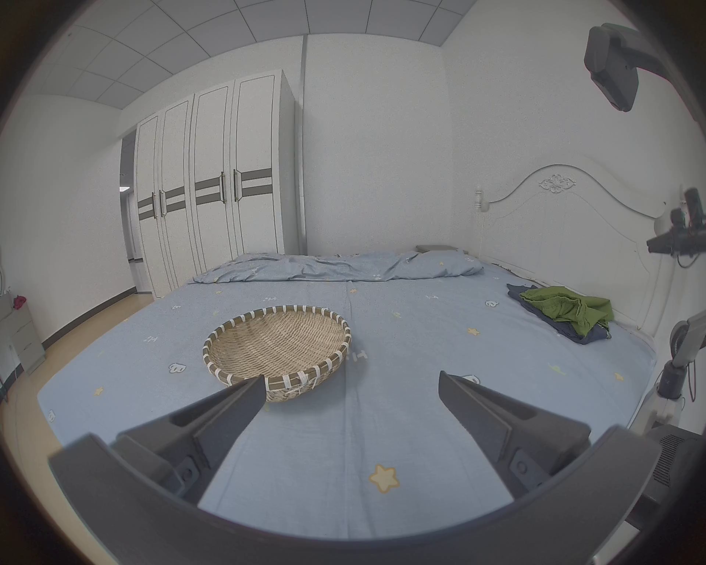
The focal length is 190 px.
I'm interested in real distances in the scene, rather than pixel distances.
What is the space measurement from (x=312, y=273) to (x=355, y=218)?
1105 mm

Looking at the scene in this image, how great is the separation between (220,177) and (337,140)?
3.607ft

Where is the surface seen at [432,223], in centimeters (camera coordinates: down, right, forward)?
(-62.5, 83.1, 186.0)

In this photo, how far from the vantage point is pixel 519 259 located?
3.113ft

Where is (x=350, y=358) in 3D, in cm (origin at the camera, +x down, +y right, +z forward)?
(15.8, -0.5, 38.2)

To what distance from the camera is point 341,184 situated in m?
1.699

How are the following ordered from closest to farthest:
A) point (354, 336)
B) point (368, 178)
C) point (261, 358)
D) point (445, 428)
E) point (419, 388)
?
1. point (445, 428)
2. point (419, 388)
3. point (261, 358)
4. point (354, 336)
5. point (368, 178)

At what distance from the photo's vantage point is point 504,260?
1086mm

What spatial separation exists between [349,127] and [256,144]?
92.8 cm

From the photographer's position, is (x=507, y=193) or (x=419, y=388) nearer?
(x=419, y=388)

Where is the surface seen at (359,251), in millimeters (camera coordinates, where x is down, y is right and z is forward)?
(-315, 65, 1897)

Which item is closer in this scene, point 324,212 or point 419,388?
point 419,388

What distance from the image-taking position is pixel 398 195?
175.8 cm

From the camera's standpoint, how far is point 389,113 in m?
1.478

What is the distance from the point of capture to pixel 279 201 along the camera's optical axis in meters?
1.251

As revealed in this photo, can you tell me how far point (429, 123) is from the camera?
4.952 ft

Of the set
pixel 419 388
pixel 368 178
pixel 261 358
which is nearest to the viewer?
pixel 419 388

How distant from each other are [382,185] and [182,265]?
199.0 centimetres

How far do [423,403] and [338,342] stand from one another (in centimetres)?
20.2

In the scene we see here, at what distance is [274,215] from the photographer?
50.57 inches

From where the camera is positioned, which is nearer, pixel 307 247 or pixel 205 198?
pixel 205 198

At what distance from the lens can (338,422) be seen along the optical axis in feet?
0.807

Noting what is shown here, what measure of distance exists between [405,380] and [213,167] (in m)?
1.746
